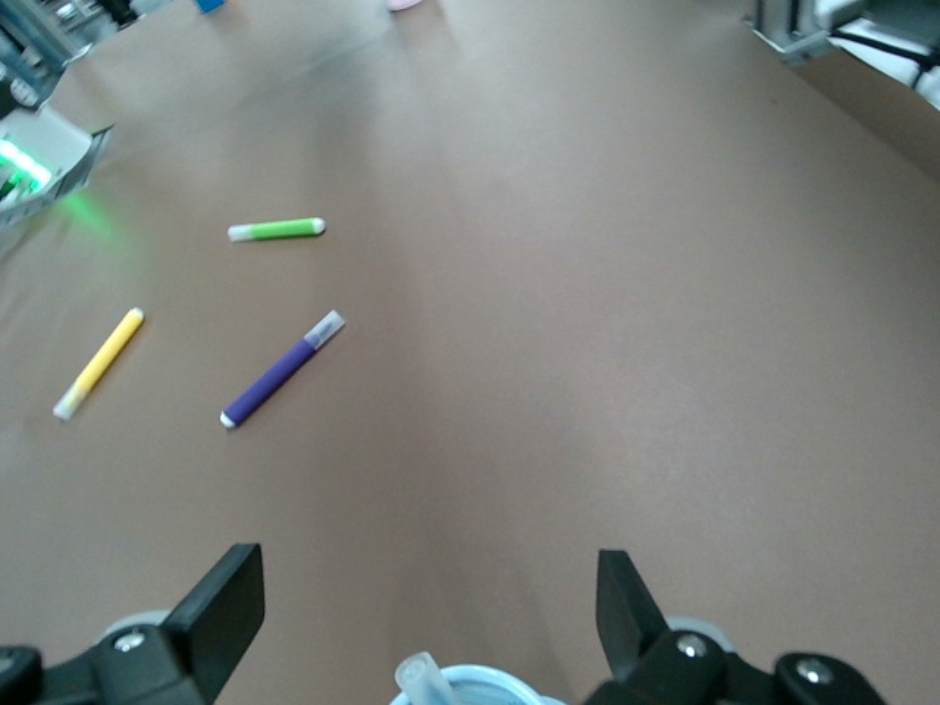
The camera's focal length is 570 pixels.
### How far must the jaws travel forward to reach the level of the blue marker at (304, 348)? A rough figure will do.
Approximately 33 cm

### Where does the blue marker at (304, 348) sit laterally compared with the fingertips? A rough figure will do.
Left 13 cm

### Looking through the gripper camera, what's the vertical distance between the gripper's aim line and the blue marker at (304, 348)? A rough figure will do.
Up 3 cm

